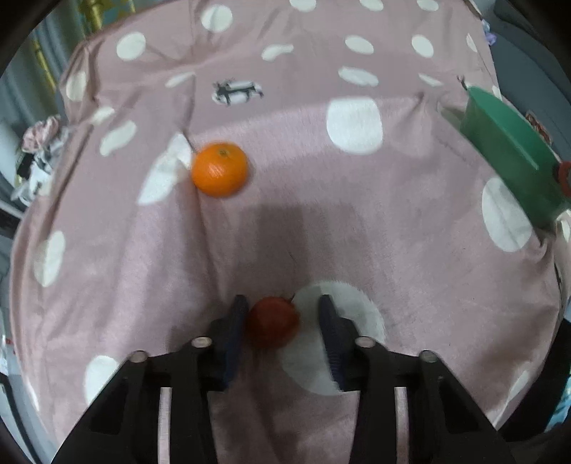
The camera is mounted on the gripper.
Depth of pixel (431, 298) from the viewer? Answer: The depth is 4.9 inches.
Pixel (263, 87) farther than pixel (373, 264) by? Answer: That's about 4.3 inches.
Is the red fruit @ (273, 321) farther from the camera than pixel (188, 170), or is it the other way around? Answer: I think pixel (188, 170).
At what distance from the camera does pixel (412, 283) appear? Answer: It's about 5.1 inches away.
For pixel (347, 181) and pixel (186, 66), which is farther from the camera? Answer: It's pixel (186, 66).
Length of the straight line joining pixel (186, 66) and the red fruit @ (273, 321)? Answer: I'd say 19.8 inches.
